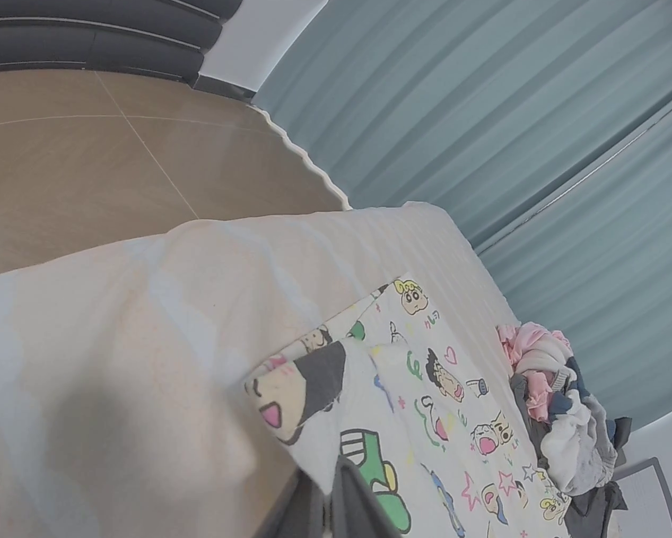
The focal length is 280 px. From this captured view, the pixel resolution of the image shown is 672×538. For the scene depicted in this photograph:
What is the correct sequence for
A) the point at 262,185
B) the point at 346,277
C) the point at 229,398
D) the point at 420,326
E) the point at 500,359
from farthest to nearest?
1. the point at 262,185
2. the point at 500,359
3. the point at 420,326
4. the point at 346,277
5. the point at 229,398

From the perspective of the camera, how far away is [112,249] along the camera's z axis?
118 millimetres

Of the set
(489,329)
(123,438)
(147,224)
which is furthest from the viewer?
(147,224)

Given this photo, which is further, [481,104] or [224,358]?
[481,104]

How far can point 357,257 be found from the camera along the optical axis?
0.910 feet

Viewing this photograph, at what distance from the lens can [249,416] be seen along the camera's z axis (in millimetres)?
96

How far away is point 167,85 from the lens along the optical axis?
1.17m

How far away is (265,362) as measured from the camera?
120 mm

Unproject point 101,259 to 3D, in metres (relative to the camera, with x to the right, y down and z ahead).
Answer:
(-0.111, -0.009, 0.106)

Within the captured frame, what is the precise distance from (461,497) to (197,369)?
7.10 inches

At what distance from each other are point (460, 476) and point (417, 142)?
5.042ft

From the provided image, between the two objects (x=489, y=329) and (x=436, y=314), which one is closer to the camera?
(x=436, y=314)

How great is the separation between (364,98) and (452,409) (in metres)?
1.64

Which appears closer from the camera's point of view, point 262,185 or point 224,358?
point 224,358

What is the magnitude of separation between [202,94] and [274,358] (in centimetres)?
177.2

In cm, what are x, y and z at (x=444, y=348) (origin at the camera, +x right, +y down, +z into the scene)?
(12.2, 8.6, 28.8)

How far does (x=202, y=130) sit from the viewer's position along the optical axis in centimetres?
110.2

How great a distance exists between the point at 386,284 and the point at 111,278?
24.2cm

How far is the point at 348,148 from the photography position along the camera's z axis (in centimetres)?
158.2

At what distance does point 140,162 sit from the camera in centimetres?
72.9

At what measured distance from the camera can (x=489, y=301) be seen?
0.72 meters

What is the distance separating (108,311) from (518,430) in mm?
512

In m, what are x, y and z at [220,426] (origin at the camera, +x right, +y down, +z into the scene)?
(-0.043, 0.057, 0.086)
